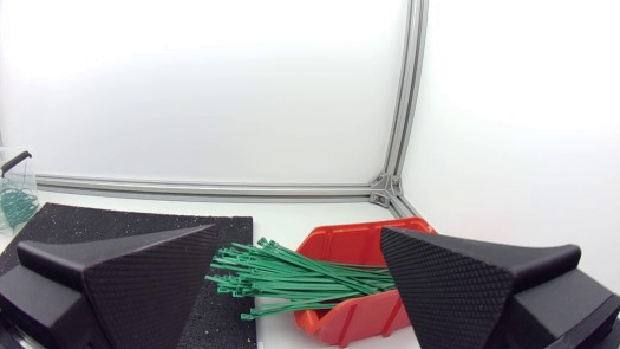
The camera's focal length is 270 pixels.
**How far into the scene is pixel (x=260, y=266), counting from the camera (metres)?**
0.343

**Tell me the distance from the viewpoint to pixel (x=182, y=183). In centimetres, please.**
63.4

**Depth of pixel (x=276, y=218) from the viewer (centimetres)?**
61.5

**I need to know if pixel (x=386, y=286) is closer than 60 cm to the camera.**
Yep.

